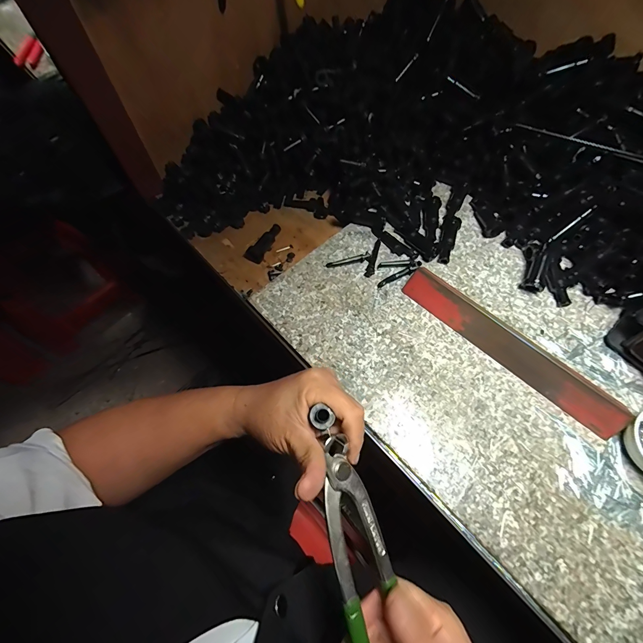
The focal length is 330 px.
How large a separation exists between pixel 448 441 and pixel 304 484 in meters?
0.198

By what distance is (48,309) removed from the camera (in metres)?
1.145

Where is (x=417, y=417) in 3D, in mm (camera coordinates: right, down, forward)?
(101, 101, 346)

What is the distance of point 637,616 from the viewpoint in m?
0.276

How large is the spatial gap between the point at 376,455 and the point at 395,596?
0.426m

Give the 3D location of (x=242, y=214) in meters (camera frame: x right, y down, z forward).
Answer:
(-0.120, -0.162, 0.499)

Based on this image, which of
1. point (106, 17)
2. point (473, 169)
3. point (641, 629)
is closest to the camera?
point (641, 629)

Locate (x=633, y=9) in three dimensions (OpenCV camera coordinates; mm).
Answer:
(421, -421, 443)

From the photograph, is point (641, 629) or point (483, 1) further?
point (483, 1)

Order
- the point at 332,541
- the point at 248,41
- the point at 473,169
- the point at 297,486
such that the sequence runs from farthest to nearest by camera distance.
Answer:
the point at 473,169 → the point at 248,41 → the point at 332,541 → the point at 297,486

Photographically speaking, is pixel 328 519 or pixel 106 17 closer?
pixel 328 519

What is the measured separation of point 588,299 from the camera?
416 mm

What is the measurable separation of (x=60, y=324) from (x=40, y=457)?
4.005 feet

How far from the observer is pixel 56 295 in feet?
3.660

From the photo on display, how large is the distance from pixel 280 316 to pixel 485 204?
33.3 cm

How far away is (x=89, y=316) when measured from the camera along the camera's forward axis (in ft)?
4.100

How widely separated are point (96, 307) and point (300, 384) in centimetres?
129.0

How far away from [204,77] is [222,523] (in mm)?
542

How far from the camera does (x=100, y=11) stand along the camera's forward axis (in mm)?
333

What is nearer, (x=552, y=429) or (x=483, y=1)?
(x=552, y=429)

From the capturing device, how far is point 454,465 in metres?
0.325

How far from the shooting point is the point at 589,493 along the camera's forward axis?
1.034 ft

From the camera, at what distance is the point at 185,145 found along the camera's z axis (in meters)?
0.484
